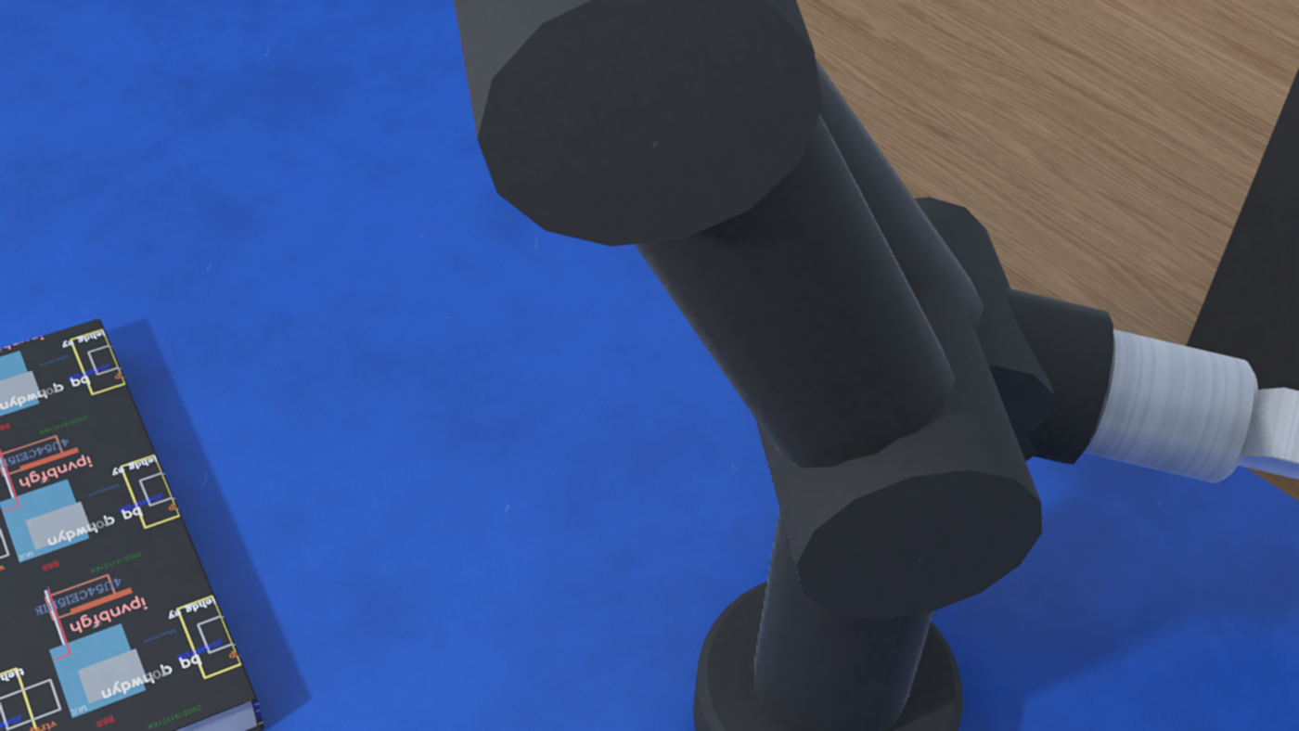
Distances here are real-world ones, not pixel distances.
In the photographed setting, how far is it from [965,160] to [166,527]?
5.644 feet

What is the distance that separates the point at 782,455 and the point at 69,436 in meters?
0.380

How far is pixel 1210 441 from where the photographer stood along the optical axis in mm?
730

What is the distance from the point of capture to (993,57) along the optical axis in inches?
98.88

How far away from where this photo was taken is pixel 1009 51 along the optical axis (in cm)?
252.2

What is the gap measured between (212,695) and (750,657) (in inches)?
8.81

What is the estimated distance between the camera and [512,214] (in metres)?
0.983

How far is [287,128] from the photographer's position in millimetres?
1019

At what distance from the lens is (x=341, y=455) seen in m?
0.872

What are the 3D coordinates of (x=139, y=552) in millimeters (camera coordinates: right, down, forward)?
(-223, 82, 797)

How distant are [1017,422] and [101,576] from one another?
0.394 m

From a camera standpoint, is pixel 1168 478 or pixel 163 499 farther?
pixel 1168 478

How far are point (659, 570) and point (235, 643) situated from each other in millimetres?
192

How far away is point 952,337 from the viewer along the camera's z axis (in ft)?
2.060

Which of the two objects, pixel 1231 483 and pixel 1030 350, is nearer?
pixel 1030 350

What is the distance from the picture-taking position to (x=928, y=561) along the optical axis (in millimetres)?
620

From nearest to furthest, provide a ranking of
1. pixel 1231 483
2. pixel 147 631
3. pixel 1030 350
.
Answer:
pixel 1030 350 → pixel 147 631 → pixel 1231 483

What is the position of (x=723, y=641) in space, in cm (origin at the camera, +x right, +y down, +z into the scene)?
(3.1, 11.7, 77.3)

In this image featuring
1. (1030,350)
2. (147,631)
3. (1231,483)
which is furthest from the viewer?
(1231,483)

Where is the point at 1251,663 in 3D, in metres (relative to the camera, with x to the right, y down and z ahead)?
(0.270, 0.134, 0.818)

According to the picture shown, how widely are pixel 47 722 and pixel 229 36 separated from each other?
0.470 meters

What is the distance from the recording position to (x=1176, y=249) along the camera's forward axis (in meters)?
2.284

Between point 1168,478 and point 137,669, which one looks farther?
point 1168,478
